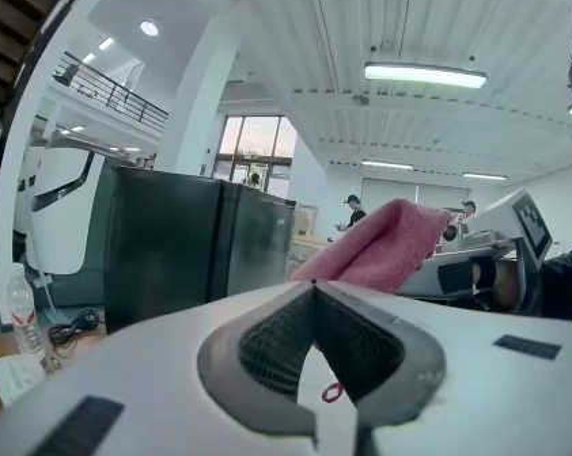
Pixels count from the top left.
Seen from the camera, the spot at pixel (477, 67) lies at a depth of 112cm.
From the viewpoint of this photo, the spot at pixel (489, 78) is 117cm away.
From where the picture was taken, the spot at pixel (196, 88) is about 112cm away.
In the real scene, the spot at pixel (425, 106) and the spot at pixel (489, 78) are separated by 88cm, point to point.
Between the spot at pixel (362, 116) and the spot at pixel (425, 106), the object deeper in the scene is the spot at pixel (362, 116).
